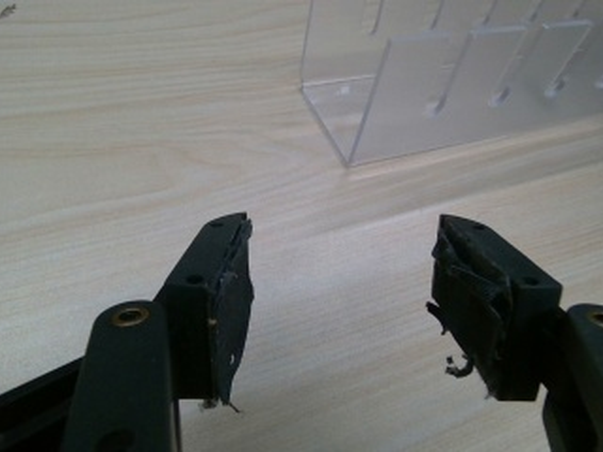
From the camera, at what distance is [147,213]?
6.77 inches

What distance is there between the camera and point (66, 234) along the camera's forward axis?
6.38 inches

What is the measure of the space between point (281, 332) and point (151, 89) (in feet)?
0.485

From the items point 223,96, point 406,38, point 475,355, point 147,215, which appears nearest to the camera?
point 475,355

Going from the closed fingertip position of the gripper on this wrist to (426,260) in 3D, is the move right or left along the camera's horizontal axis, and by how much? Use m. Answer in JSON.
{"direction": "right", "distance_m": 0.043}

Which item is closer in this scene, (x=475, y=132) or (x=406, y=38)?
(x=406, y=38)

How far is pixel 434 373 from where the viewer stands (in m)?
0.148

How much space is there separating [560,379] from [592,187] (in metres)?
0.195

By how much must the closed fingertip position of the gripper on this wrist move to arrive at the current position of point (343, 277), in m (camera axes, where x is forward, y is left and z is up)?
(0.054, -0.006, -0.014)

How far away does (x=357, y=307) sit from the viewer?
0.160 metres

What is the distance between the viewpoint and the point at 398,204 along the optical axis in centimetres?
19.3

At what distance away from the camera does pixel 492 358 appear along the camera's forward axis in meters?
0.078

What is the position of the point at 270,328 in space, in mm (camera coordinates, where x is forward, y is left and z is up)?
(151, 11, -38)

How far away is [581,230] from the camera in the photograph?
20.0 centimetres

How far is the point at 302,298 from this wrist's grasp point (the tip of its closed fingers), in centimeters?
5.2

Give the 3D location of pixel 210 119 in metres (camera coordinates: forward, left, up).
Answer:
(0.209, 0.046, 0.054)

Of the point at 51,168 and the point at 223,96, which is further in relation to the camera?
the point at 223,96

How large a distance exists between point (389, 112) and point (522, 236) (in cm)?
8.9

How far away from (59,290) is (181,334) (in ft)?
0.326

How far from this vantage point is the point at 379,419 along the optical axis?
137mm

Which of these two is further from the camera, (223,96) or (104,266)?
(223,96)

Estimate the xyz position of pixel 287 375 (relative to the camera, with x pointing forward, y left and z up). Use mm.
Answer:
(142, 5, -52)

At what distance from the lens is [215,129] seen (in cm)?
20.6

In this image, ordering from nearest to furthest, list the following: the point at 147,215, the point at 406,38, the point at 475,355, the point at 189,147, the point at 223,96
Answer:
the point at 475,355
the point at 406,38
the point at 147,215
the point at 189,147
the point at 223,96

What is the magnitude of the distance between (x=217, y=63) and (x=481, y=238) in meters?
0.197

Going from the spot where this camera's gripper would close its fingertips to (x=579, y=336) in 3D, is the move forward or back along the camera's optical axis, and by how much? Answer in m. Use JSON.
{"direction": "back", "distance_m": 0.050}

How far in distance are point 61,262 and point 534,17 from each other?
0.941 feet
